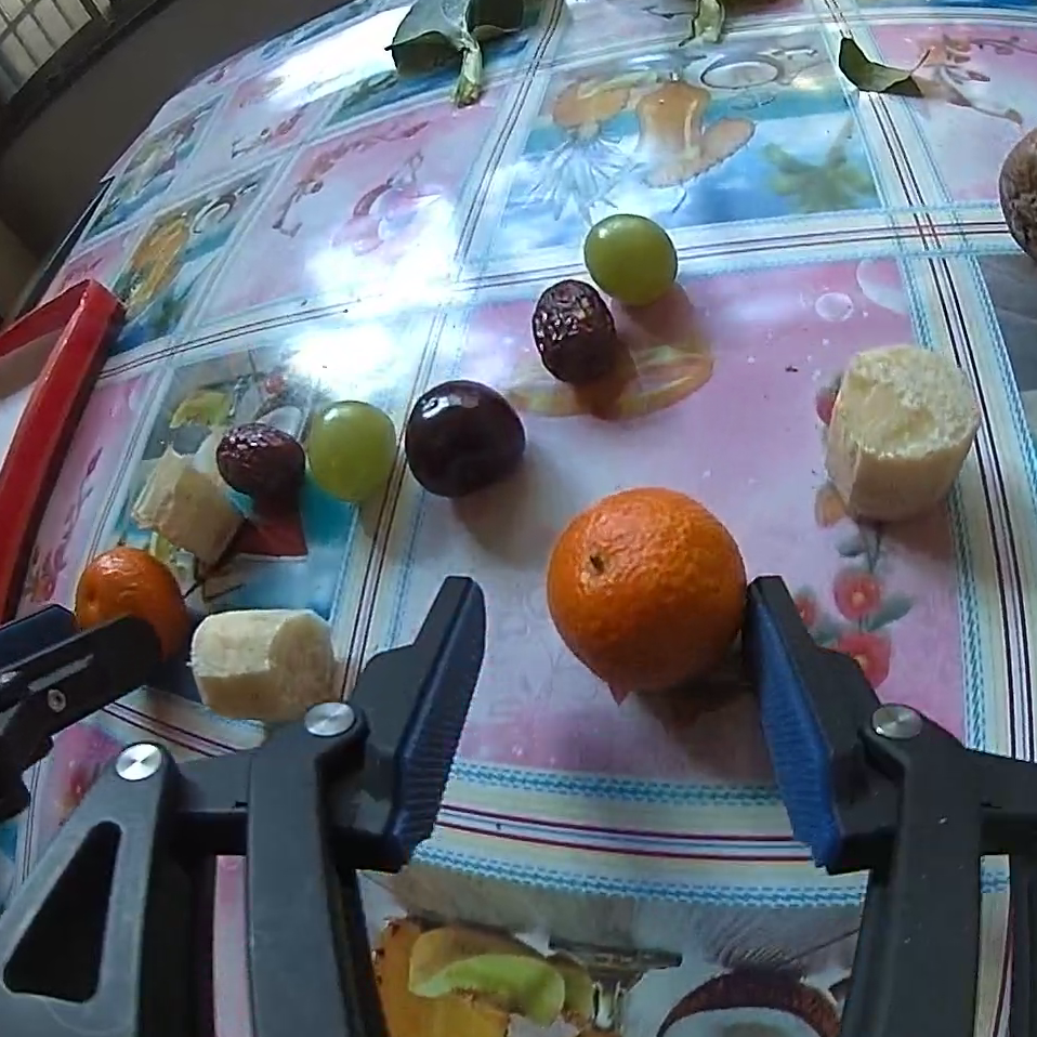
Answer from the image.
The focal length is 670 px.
Q1. Compared to the grape located at x=464, y=437, is the orange located at x=648, y=587 more to the left or to the right in this photo?
A1. right

Q2. Quick check: is the orange located at x=648, y=587 more than 5 centimeters wide? (yes/no)
A2. no

Q3. Toward the grape located at x=464, y=437: does the orange located at x=648, y=587 go closer to the camera or farther from the camera?
A3. farther

Q4. If the fingers spread to 6 centimeters, is the grape located at x=464, y=437 too wide for them? (yes/no)
A4. no

